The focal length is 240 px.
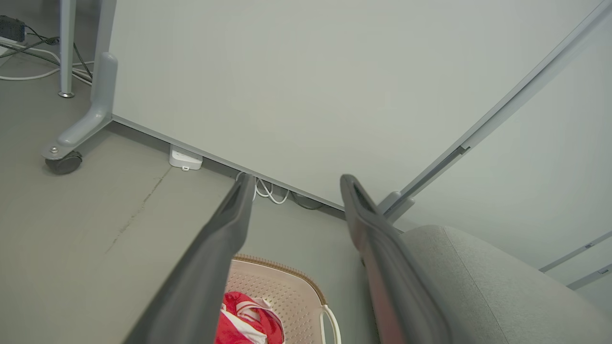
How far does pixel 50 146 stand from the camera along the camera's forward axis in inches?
19.05

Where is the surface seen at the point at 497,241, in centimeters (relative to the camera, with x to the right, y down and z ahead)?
(92.1, 36.4, 107.8)

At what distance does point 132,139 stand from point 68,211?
286 mm

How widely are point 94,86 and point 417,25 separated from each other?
0.80 meters

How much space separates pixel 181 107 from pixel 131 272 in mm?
406

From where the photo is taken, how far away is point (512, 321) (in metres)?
0.41

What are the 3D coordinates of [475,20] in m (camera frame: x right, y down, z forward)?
(0.401, -0.341, 0.528)

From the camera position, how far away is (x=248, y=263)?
0.45 meters

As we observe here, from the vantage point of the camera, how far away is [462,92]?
635mm

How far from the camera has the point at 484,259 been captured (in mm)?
538

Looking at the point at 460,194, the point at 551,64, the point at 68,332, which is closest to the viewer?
the point at 68,332

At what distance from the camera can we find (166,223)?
571 millimetres

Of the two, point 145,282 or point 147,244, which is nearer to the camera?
point 145,282

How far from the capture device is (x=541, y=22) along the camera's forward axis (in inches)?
20.87

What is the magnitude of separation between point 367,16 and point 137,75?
22.40 inches

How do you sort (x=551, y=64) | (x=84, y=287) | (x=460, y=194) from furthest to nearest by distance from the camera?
(x=460, y=194)
(x=551, y=64)
(x=84, y=287)

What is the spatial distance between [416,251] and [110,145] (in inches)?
34.53

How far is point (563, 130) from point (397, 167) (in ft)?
1.82

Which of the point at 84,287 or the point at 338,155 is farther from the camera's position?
the point at 338,155

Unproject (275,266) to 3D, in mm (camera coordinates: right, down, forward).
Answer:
(-59, 203, 465)

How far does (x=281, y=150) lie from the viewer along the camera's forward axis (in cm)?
72.1

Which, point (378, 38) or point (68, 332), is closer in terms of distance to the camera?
point (68, 332)

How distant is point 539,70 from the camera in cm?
60.7
